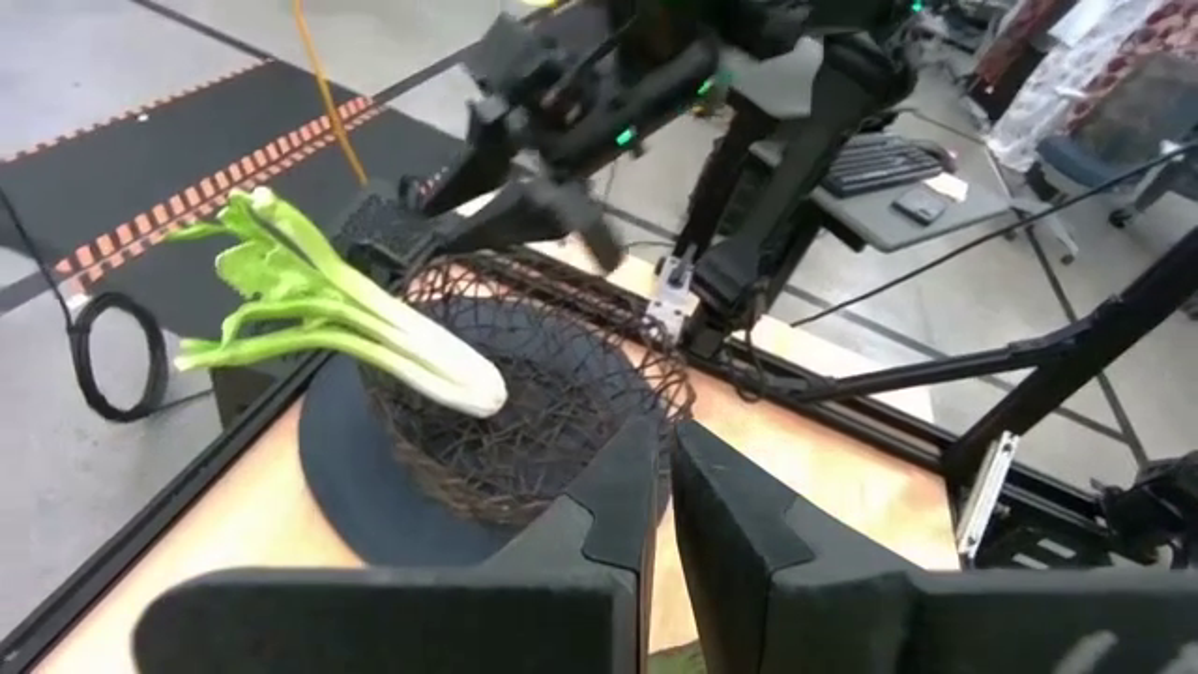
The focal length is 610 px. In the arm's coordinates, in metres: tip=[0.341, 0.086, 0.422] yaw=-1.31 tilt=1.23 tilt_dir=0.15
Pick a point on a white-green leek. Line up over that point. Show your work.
White-green leek: at (360, 328)
Going straight down, the gripper lands: below the image
Error right in the image: about -0.128 m
Error up in the image: about 0.288 m
Image right, in the arm's axes = (cos(yaw), sin(yaw)) = (cos(-1.31), sin(-1.31)) = (0.258, -0.966)
Image up, in the arm's axes = (-sin(yaw), cos(yaw)) = (0.966, 0.258)
Move = error right * image right + error up * image up = -0.128 * (0.258, -0.966) + 0.288 * (0.966, 0.258) = (0.245, 0.198) m
Goal = tip + move = (0.341, 0.086) + (0.245, 0.198) = (0.586, 0.284) m
Distance to move = sqrt(0.245^2 + 0.198^2) = 0.315 m
Already lined up (within 0.02 m)? 0.315 >= 0.02, so no
